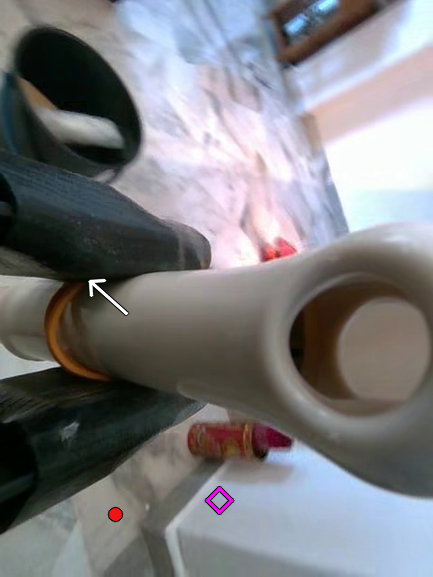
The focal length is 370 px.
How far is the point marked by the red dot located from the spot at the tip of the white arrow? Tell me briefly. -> Roughly 95.9 cm.
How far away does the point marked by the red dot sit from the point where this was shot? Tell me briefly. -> 84.4 cm, roughly.
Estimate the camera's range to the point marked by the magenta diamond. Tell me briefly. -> About 89.2 cm from the camera.
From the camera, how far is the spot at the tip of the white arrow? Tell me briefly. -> I'd say 6.6 cm.
